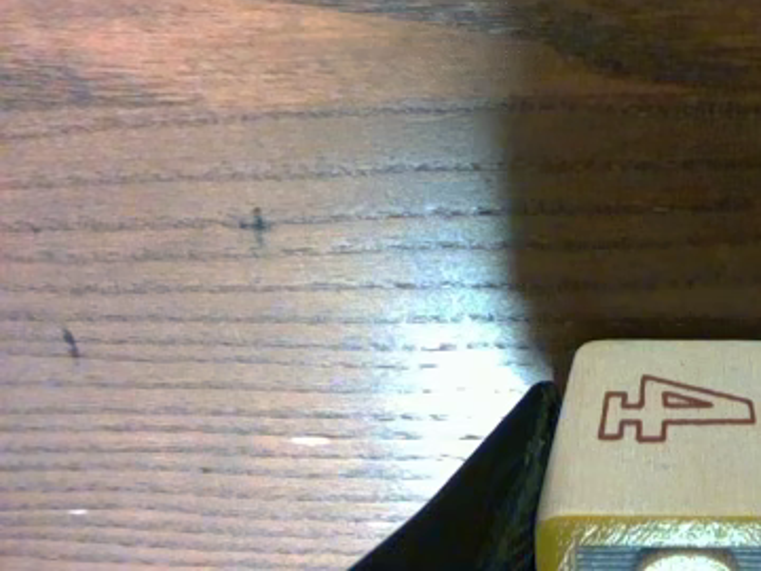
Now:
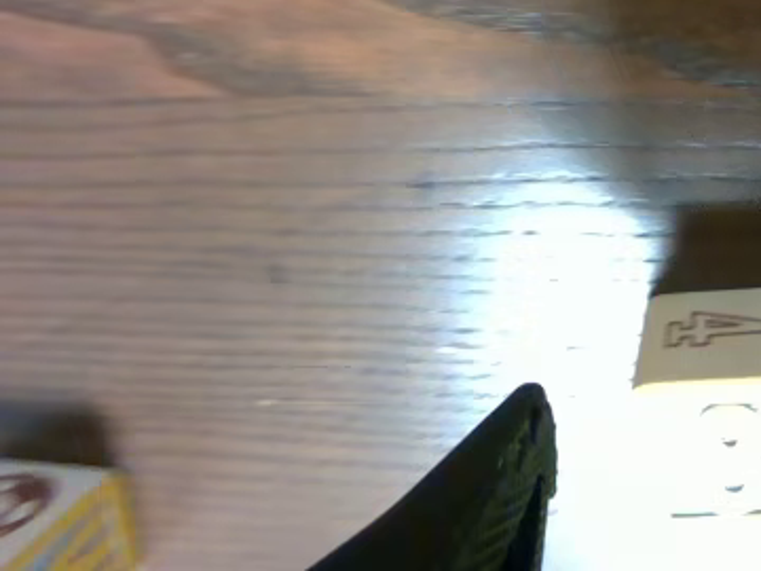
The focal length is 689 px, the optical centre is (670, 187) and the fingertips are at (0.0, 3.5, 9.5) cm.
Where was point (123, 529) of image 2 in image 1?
out of view
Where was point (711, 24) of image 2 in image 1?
out of view
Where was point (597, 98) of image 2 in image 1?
[481, 103]
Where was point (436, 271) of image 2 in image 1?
[283, 339]
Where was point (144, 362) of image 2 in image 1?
out of view
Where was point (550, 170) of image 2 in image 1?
[424, 202]
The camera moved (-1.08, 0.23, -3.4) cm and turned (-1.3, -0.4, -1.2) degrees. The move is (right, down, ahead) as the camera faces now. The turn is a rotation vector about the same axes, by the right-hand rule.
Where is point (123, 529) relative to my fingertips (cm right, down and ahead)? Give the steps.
Match in image 1: out of view, so can't triangulate
Estimated depth ≈ 15.6 cm
Right of the camera ≈ -12.6 cm
Down from the camera ≈ 7.8 cm
From the fingertips = (right, down, depth) - fingertips = (-12.6, 7.8, 15.6) - (0.0, 3.5, 9.5) = (-12.6, 4.3, 6.1) cm
Between the fingers? no
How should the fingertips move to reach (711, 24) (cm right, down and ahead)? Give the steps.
Match in image 1: out of view, so can't triangulate
Estimated depth ≈ 11.8 cm
Right of the camera = (x - centre x) * depth / focal length = (711 - 670) * 11.8 / 689 = 0.7 cm
Down from the camera = (y - centre y) * depth / focal length = (24 - 187) * 11.8 / 689 = -2.8 cm
From the fingertips = (right, down, depth) - fingertips = (0.7, -2.8, 11.8) - (0.0, 3.5, 9.5) = (0.7, -6.3, 2.3) cm
Between the fingers? no
